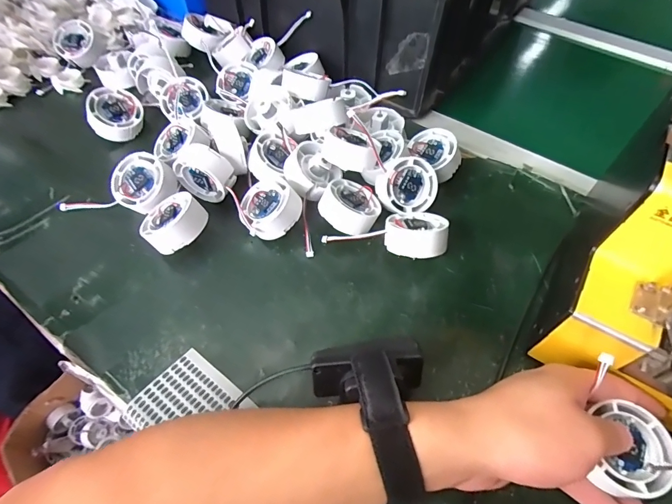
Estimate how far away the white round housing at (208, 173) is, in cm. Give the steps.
Edges: (182, 150), (232, 186)
True span ≈ 6.1 cm
Span in the image = √((232 − 182)² + (186 − 150)²) = 62 px
Focal length ≈ 400 px
Depth = focal length × true span ÷ span in the image = 400 × 6.1 ÷ 62 = 39.4 cm
